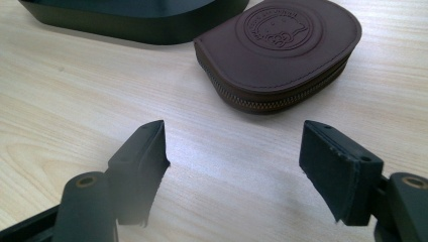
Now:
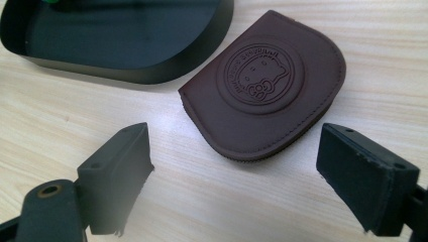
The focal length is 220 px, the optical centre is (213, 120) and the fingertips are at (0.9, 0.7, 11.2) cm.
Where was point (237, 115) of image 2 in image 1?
[255, 57]
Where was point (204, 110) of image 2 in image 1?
[220, 52]
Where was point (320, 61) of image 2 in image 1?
[337, 22]
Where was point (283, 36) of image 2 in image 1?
[302, 2]
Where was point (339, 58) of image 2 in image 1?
[355, 22]
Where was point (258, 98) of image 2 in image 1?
[277, 45]
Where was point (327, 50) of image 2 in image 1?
[344, 16]
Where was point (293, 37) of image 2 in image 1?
[311, 4]
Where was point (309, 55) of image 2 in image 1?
[327, 17]
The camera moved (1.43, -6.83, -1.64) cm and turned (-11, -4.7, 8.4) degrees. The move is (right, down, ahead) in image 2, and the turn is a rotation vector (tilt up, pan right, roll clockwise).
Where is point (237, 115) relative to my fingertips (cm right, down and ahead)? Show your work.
Match in image 1: (255, 57)
Lens distortion: small
Corrected for the turn = (255, 57) rotated by (11, 4.7, -8.4) degrees = (264, -1)
Parallax in y = -1 - 115 = -116 px
Pixels from centre = -1 - 120 = -121 px
Depth = (focal length * move down - pixels from centre * move ahead) / parallax = (220 * (-6.83) - (-121) * (-1.64)) / (-116) = (-1502.6 - 198.44) / (-116) = -1701.04 / (-116) = 14.7 cm
Right of the camera = (x - centre x) * depth / focal length = (237 - 213) * 14.7 / 220 = 1.6 cm
Down from the camera = (y - centre y) * depth / focal length = (115 - 120) * 14.7 / 220 = -0.3 cm
Offset = (right, down, depth) - fingertips = (1.6, -0.3, 14.7) - (0.9, 0.7, 11.2) = (0.7, -1.0, 3.5) cm
Would closing now pinch that exact spot? no
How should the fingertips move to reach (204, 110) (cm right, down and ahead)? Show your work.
Match in image 1: (220, 52)
Lens distortion: small
Corrected for the turn = (220, 52) rotated by (11, 4.7, -8.4) degrees = (225, 0)
Parallax in y = 0 - 110 = -110 px
Pixels from centre = 0 - 120 = -120 px
Depth = (focal length * move down - pixels from centre * move ahead) / parallax = (220 * (-6.83) - (-120) * (-1.64)) / (-110) = (-1502.6 - 196.8) / (-110) = -1699.4 / (-110) = 15.4 cm
Right of the camera = (x - centre x) * depth / focal length = (204 - 213) * 15.4 / 220 = -0.6 cm
Down from the camera = (y - centre y) * depth / focal length = (110 - 120) * 15.4 / 220 = -0.7 cm
Offset = (right, down, depth) - fingertips = (-0.6, -0.7, 15.4) - (0.9, 0.7, 11.2) = (-1.5, -1.4, 4.2) cm
Would closing now pinch that exact spot? no
